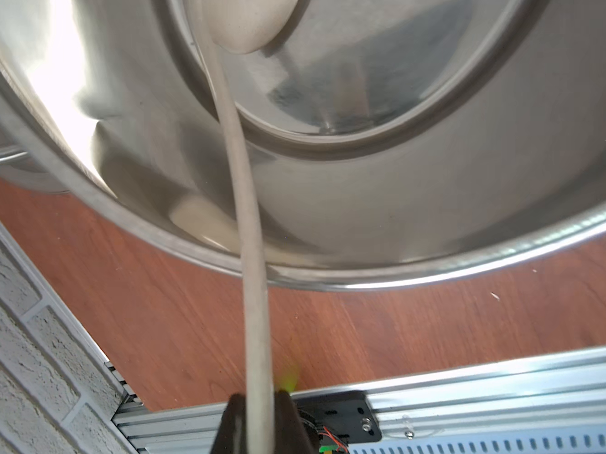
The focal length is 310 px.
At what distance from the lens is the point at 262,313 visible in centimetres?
7.6

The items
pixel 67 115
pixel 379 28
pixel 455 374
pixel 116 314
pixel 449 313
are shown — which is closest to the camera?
pixel 67 115

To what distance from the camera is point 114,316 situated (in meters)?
0.368

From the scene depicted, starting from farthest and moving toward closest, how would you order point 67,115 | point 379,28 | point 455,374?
point 455,374 → point 379,28 → point 67,115

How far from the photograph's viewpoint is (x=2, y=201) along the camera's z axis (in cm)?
31.5

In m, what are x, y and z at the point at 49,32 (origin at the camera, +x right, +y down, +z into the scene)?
(-0.106, -0.077, 0.115)

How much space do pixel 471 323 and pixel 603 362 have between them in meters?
0.111

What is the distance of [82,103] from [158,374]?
0.389m

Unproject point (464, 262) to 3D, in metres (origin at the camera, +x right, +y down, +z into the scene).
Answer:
(0.045, 0.009, 0.094)

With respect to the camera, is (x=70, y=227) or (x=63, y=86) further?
(x=70, y=227)

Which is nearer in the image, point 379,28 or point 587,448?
point 379,28

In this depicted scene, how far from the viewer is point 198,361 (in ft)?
1.264

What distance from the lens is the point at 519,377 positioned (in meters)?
0.329

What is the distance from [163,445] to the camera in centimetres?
46.8

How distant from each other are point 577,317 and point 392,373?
165 millimetres

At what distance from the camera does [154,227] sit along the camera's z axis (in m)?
0.103

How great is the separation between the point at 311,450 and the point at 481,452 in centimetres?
41.2

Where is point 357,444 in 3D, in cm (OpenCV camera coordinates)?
(6.5, 25.6, 39.8)

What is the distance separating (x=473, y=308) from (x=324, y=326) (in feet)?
0.455

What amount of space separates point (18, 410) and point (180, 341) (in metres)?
0.224

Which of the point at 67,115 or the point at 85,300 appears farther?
the point at 85,300

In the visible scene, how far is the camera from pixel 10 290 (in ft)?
1.226

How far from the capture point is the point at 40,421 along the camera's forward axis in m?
0.366
